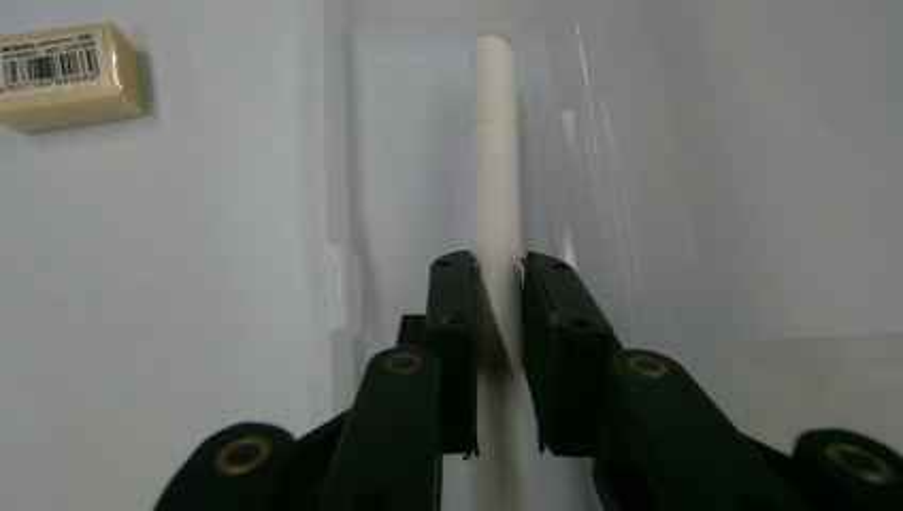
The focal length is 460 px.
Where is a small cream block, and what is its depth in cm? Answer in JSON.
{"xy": [71, 79], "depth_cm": 12.2}
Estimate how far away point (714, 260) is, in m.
0.141
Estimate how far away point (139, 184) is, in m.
0.131
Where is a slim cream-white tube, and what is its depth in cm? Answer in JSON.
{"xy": [499, 258], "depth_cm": 9.4}
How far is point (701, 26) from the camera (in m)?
0.158
